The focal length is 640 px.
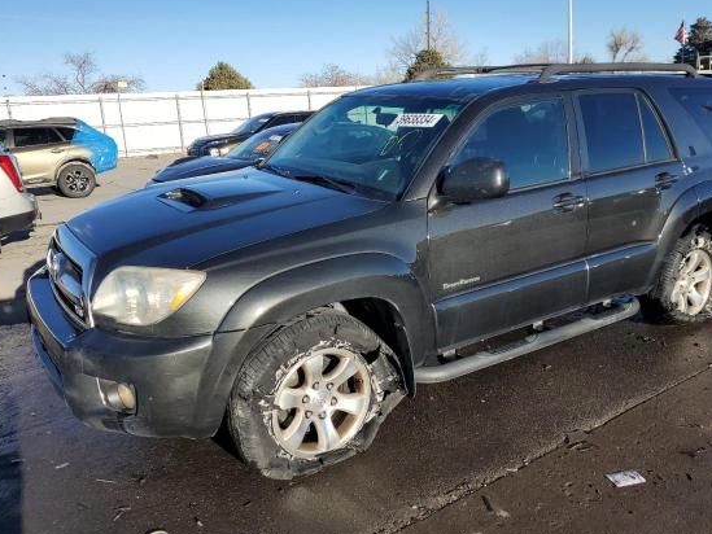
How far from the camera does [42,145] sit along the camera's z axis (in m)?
14.3

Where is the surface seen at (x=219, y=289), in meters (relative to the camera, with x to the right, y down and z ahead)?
(-0.55, 0.09, 2.60)

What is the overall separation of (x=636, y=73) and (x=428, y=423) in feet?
9.66

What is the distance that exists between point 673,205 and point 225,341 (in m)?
3.15

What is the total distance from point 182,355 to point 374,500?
1.08 meters

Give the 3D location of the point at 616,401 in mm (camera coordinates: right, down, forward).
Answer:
(1518, 781, 3692)

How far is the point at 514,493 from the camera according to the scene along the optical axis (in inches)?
113

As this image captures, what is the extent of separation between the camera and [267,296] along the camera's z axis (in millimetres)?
2655

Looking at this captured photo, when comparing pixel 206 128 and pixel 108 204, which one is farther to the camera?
pixel 206 128

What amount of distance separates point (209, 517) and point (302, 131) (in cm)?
258

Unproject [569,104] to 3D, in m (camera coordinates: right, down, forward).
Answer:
(1.27, -0.97, 3.73)

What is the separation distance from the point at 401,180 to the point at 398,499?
1.51 meters

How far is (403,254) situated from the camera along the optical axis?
3016mm

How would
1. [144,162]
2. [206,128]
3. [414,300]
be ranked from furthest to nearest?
[206,128] → [144,162] → [414,300]

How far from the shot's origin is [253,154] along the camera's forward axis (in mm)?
9876

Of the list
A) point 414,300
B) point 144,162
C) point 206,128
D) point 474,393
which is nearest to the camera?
point 414,300

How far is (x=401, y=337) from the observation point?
3077 millimetres

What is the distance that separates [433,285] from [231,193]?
3.80ft

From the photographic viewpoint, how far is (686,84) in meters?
4.49

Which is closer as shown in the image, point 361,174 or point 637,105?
point 361,174

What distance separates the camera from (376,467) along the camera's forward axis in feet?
10.3

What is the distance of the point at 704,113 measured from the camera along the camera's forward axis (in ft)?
14.9

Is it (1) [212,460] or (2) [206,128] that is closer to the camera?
(1) [212,460]
